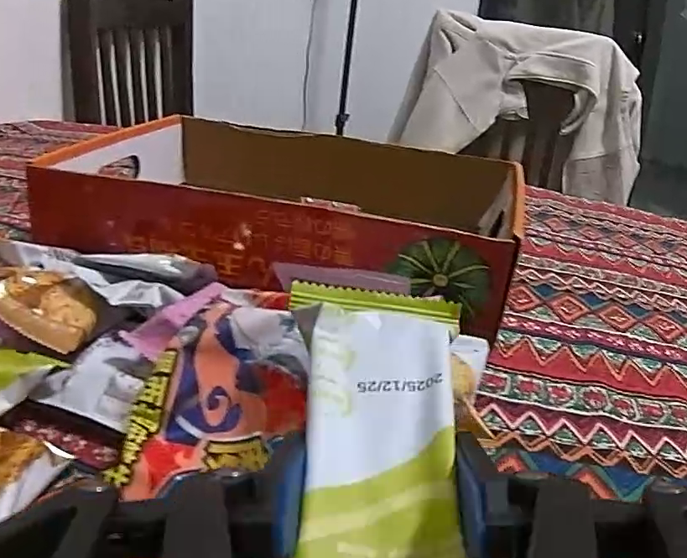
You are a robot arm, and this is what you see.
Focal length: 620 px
In the comparison between the spot at pixel (482, 518) and the spot at pixel (498, 115), the closer to the camera is the spot at pixel (482, 518).
In the comparison between the spot at pixel (372, 101) and the spot at pixel (436, 48), the closer to the camera is the spot at pixel (436, 48).
In the comparison between the spot at pixel (611, 492) and the spot at pixel (289, 97), the closer to the camera is the spot at pixel (611, 492).
In the real scene, the spot at pixel (35, 360) and the spot at pixel (372, 101) are separated by 1.78 m, point to point.
